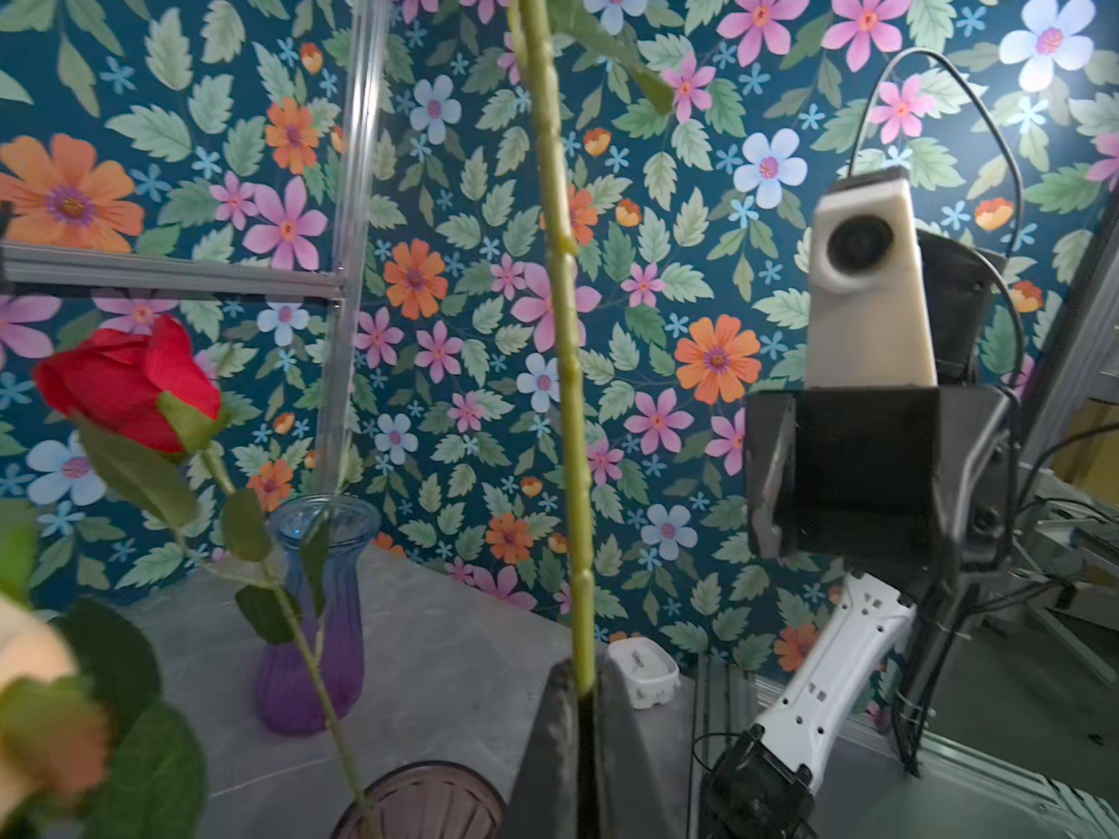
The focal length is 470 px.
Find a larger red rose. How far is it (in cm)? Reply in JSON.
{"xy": [104, 380], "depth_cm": 19.3}
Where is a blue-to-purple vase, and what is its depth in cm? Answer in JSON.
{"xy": [288, 701], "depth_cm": 49.2}
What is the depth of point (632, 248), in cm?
69.6
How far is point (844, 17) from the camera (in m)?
0.575
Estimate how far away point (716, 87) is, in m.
0.625
